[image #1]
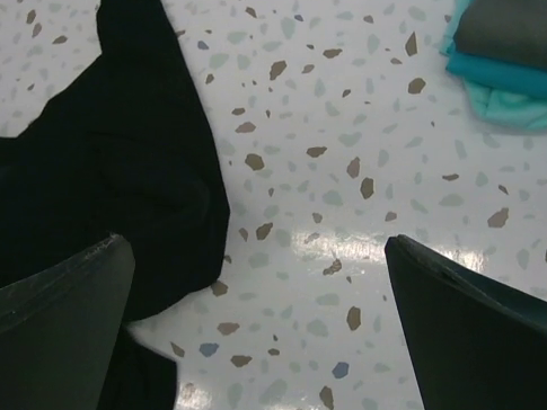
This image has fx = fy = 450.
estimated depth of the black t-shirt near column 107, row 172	18 inches
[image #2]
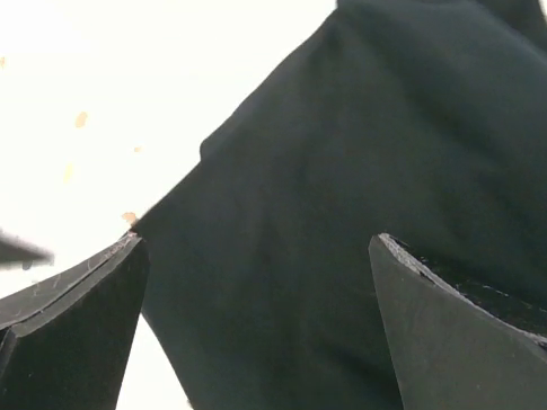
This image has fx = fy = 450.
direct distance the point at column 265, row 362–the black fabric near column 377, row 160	4 inches
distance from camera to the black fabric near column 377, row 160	7 inches
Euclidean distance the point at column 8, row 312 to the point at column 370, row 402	6 inches
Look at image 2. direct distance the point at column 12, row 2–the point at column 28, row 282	10 inches
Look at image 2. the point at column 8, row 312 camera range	3 inches
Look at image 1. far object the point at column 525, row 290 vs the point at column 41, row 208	The point at column 41, row 208
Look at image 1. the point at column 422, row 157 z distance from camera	16 inches
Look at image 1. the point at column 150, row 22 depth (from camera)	19 inches
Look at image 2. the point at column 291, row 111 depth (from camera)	8 inches
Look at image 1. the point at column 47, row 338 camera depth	4 inches
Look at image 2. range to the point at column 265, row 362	8 inches
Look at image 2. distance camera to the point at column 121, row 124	12 inches
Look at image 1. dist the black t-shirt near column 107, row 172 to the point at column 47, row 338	16 inches
